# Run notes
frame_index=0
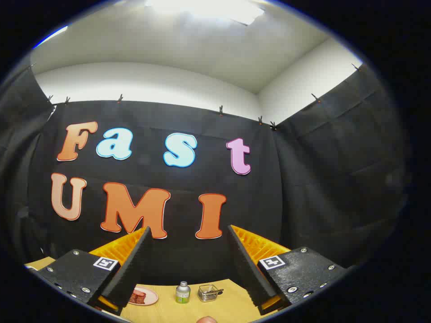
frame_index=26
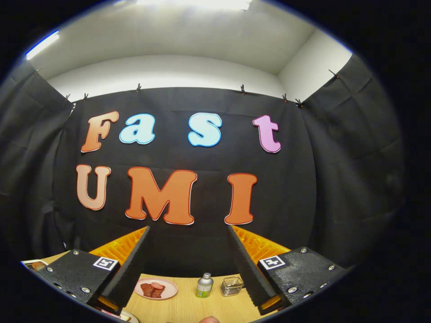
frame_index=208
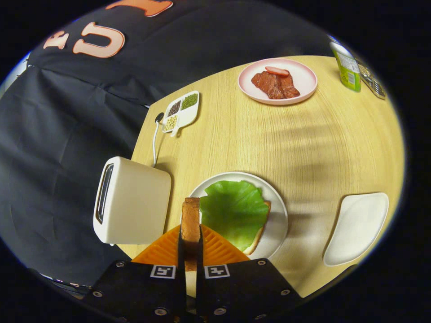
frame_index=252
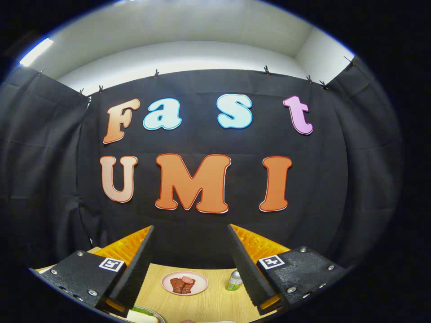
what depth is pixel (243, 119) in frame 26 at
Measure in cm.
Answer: ~78.0 cm
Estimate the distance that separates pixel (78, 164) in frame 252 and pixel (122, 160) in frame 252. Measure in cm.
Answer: ~47.0 cm
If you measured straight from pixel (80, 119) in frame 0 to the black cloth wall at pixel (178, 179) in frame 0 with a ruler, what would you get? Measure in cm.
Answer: ~83.1 cm
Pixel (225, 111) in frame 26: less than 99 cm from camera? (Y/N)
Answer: Y
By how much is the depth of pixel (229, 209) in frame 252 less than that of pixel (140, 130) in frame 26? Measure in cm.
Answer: 9.4 cm
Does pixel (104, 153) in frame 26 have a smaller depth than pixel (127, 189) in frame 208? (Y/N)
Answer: N
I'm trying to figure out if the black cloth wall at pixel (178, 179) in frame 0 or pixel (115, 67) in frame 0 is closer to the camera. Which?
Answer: The black cloth wall at pixel (178, 179) in frame 0
